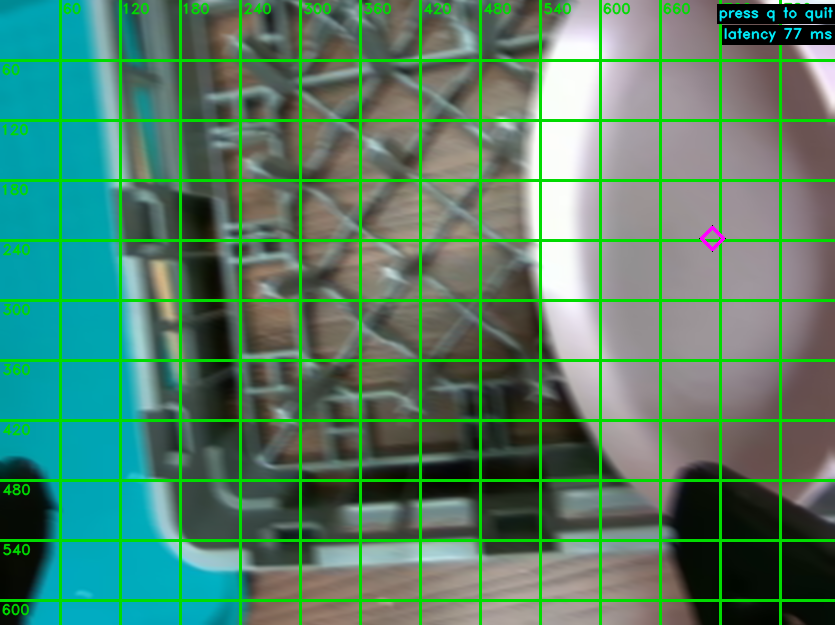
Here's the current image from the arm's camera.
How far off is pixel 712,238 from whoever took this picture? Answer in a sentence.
By my estimate, pixel 712,238 is 220 millimeters from the camera.

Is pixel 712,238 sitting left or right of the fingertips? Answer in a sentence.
Pixel 712,238 is positioned to the gripper's right.

